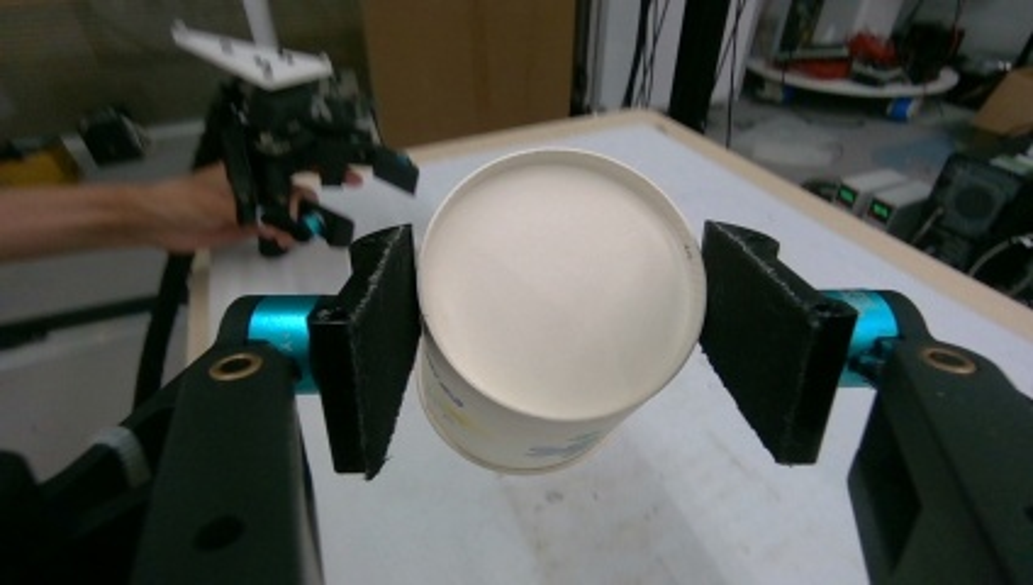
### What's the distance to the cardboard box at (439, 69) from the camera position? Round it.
approx. 178 cm

